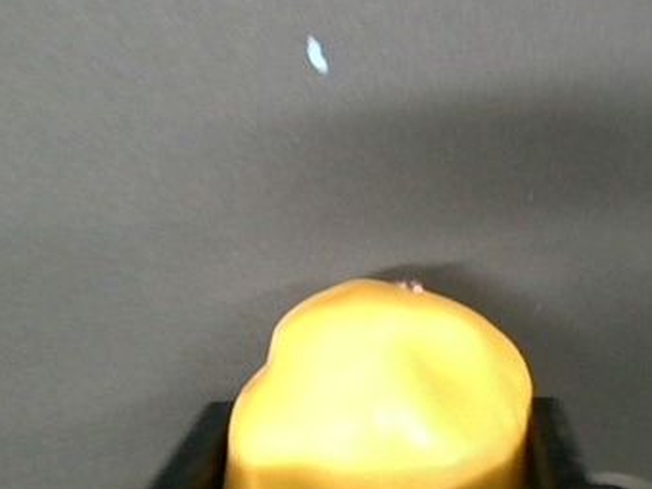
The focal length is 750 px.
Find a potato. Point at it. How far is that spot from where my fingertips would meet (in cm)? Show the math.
Where the fingertips would meet: pixel (385, 467), depth ≈ 16.4 cm
Potato: pixel (380, 438), depth ≈ 12.8 cm
Ahead = object depth - fingertip depth = 12.8 - 16.4 = -3.6 cm
Right of the fingertips ≈ 0.1 cm
Down from the fingertips ≈ -1.9 cm
Distance = √(ahead² + right² + down²) = √((-3.6)² + 0.1² + (-1.9)²) = 4.1 cm
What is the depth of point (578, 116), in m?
0.167
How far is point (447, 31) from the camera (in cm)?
16.3
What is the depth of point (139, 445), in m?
0.181
